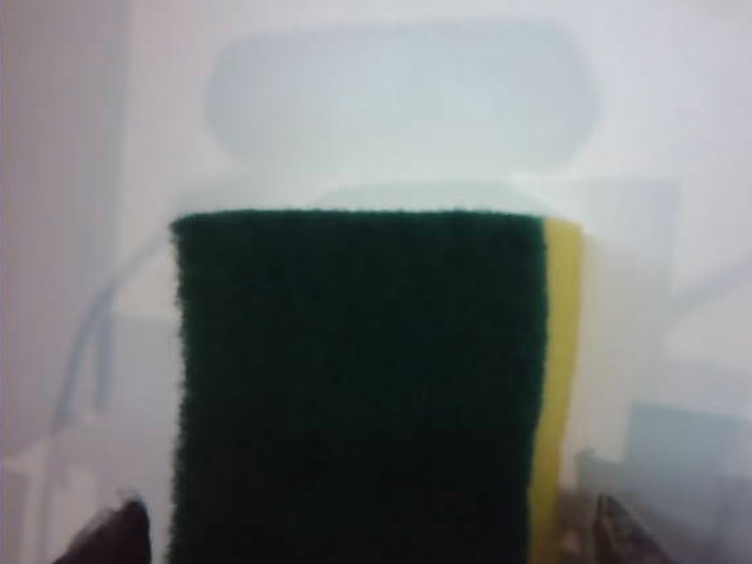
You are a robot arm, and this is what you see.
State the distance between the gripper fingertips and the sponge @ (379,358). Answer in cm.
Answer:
~2.3 cm
